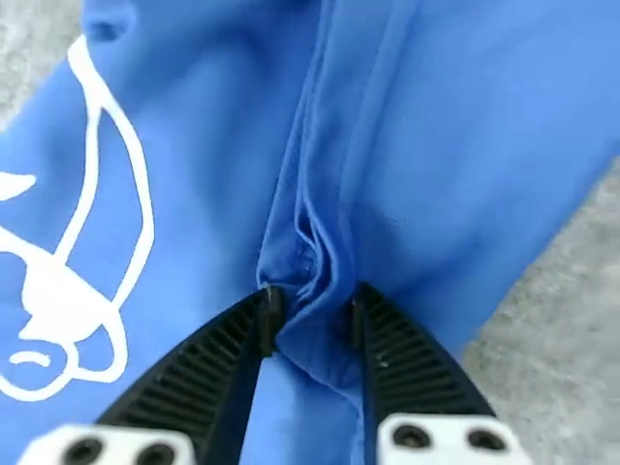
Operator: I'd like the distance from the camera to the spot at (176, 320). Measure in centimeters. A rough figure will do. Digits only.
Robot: 15
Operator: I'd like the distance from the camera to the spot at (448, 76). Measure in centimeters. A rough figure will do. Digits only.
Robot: 11
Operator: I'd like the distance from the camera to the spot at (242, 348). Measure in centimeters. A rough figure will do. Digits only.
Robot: 10
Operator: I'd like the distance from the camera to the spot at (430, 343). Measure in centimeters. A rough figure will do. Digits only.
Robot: 10
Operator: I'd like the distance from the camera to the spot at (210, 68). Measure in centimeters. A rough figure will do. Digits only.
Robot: 12
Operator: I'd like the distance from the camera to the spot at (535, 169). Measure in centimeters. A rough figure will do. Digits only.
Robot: 11
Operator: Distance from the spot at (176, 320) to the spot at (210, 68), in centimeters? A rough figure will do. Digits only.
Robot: 8
